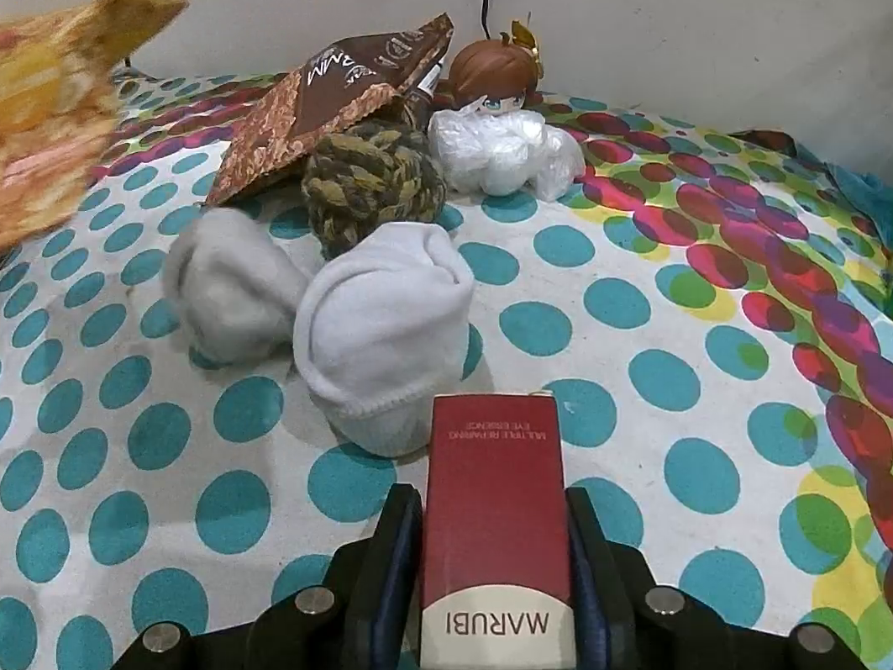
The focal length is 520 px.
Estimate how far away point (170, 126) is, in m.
0.295
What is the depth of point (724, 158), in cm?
26.1
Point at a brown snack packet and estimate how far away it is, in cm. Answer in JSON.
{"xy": [350, 80], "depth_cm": 18.8}
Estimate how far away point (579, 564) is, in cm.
9.1
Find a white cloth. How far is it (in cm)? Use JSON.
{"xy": [383, 319], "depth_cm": 11.6}
